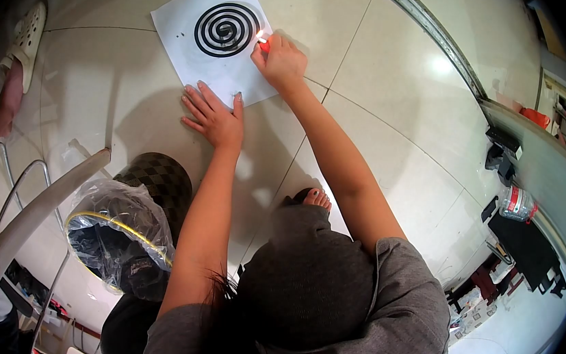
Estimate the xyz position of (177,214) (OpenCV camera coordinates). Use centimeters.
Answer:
(-19.5, 6.8, 34.9)

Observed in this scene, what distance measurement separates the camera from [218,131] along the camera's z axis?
39.5cm

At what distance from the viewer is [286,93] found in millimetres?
364

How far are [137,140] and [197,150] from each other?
0.522 feet

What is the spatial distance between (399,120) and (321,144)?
0.962 ft

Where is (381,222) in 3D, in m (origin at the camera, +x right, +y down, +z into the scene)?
(0.137, 0.060, 0.261)

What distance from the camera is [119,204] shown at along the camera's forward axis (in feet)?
0.730

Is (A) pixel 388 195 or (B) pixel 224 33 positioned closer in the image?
(B) pixel 224 33

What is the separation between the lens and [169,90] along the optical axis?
36.3 cm

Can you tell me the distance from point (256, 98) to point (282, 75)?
87 millimetres

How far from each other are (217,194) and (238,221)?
30.9cm

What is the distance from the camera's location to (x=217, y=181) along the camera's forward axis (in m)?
0.323

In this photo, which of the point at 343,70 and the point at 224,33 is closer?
the point at 224,33

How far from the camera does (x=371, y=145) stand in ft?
1.654

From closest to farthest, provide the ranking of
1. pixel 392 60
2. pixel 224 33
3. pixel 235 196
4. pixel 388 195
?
pixel 224 33, pixel 392 60, pixel 235 196, pixel 388 195

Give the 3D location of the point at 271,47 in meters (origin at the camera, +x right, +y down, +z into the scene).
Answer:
(-0.016, -0.227, 0.317)

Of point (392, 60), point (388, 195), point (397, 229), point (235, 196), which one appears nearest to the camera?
point (397, 229)

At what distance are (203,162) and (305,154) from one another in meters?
0.244

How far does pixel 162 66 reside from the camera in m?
0.335

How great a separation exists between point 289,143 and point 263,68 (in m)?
0.185

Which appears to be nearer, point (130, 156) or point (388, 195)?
point (130, 156)

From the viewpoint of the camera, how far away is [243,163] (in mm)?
489

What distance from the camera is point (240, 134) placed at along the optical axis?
1.355ft
